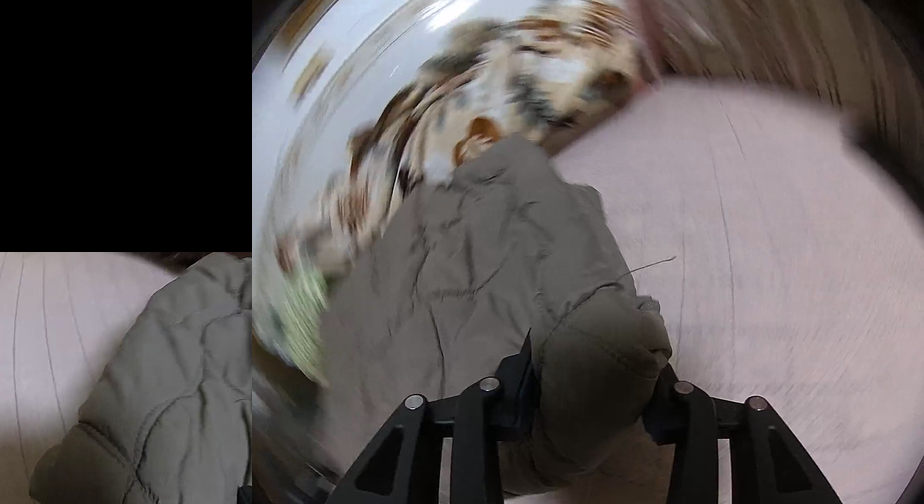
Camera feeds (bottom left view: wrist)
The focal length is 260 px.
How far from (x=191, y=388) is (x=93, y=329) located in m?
0.18

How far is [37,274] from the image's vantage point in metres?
0.36

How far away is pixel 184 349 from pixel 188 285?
0.08 metres

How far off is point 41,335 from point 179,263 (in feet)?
1.09

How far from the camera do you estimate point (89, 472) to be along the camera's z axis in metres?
0.09

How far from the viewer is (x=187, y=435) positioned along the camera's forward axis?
107mm

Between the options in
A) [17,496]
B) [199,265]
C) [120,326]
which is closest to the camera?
[17,496]

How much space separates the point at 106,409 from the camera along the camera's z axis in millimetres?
113

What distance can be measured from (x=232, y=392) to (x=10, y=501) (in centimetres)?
15.2

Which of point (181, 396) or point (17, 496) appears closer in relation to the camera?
point (181, 396)

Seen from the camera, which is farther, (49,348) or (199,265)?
(49,348)

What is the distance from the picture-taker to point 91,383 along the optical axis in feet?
0.74

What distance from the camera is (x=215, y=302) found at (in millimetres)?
187

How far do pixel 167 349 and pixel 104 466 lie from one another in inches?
3.11

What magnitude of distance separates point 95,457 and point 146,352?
0.224 ft

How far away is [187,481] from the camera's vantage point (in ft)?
0.30

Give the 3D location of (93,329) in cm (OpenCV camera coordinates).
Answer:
(-3.7, -5.4, 28.5)

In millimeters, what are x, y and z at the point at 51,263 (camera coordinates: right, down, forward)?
(-126, -188, 385)

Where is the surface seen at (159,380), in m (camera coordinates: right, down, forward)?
(0.017, 0.001, 0.130)

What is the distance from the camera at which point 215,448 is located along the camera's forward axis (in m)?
0.11

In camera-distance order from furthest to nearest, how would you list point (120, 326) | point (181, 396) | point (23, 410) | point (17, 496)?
point (120, 326), point (23, 410), point (17, 496), point (181, 396)

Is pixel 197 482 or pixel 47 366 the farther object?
pixel 47 366

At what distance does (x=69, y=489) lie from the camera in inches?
3.44
